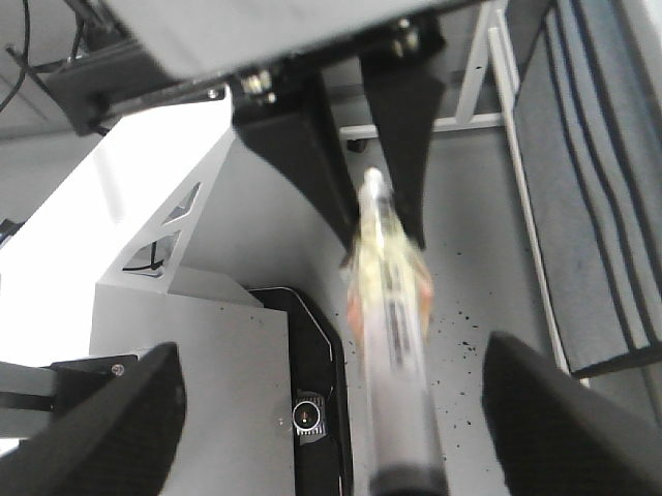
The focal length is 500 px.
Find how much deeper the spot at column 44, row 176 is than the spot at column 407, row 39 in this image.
47.3 inches

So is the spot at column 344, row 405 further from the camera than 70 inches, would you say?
No

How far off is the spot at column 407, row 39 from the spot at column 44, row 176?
56.3 inches

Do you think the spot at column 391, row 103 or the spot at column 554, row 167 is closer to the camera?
The spot at column 391, row 103

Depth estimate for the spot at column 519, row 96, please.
28.3 inches

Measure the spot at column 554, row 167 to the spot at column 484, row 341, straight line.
21.9 inches

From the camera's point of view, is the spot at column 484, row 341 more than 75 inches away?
No

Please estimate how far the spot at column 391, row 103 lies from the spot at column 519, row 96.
25.9 inches

